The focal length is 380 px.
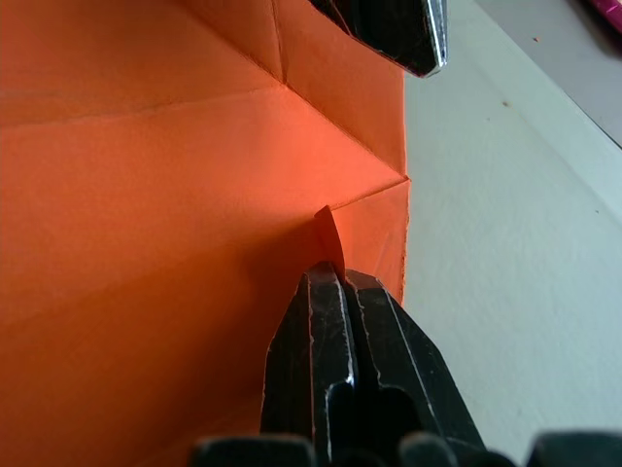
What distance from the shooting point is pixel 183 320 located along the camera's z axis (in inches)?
3.49

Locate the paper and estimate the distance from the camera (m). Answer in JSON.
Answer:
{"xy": [328, 237], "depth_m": 0.108}

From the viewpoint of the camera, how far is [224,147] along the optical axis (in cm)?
11.5

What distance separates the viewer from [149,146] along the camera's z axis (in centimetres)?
10.6

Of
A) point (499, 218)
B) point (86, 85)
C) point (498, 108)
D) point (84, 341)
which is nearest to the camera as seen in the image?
point (84, 341)

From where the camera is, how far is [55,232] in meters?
0.09

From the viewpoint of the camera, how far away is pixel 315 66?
0.13 m

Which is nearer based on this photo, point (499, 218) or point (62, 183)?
point (62, 183)

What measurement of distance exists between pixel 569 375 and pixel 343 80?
12.0 cm

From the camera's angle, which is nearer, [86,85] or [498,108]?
[86,85]

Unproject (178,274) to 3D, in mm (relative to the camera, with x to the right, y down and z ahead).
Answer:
(-33, 11, 93)

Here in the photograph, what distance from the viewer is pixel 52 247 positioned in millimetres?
87

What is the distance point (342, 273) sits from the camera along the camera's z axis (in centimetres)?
8.6

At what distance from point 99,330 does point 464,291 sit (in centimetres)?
10.3

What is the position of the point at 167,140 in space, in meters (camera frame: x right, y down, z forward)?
(-0.041, -0.026, 0.109)

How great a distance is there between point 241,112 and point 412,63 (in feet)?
0.20

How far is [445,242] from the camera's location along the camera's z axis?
128mm

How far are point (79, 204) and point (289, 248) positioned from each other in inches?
2.11
